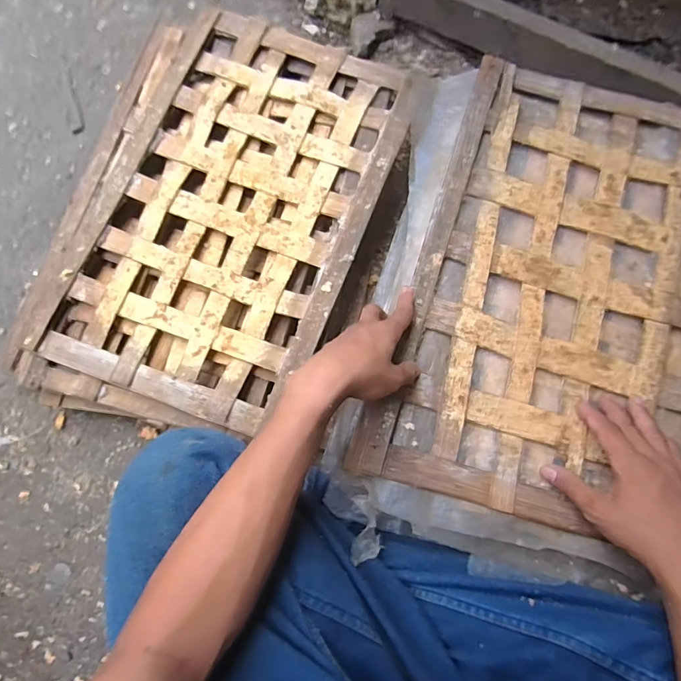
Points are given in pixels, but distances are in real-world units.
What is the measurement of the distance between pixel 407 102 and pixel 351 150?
9.4 centimetres

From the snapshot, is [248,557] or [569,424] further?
[569,424]

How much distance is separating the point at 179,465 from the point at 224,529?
0.071 meters

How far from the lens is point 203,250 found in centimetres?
56.9

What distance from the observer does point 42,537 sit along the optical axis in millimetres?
485

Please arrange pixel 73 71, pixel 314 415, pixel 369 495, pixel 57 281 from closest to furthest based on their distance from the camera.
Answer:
pixel 314 415
pixel 369 495
pixel 57 281
pixel 73 71

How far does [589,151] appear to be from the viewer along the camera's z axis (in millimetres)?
582

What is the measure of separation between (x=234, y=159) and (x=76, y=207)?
216 mm

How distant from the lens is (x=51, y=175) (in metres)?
0.666

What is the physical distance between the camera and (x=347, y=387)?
36.5 centimetres

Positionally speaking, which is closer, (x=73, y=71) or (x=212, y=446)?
(x=212, y=446)

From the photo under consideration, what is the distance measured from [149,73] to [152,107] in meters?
0.074

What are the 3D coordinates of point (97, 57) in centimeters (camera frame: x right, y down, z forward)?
(-40.5, -45.9, 74.1)

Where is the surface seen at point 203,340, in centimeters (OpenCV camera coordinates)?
(-16.5, 0.3, 50.5)

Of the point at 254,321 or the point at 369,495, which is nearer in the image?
the point at 369,495

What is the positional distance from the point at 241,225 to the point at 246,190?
2.20 inches

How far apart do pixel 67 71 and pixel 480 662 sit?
98.9 cm

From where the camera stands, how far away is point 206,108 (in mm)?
609

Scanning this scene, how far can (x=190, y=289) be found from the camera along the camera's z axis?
1.799 feet

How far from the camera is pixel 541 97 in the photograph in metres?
0.616

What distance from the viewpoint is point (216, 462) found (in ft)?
1.155

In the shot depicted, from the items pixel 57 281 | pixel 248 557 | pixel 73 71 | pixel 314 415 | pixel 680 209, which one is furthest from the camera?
pixel 73 71

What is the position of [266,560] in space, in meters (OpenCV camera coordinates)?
(-0.058, 0.167, 0.312)
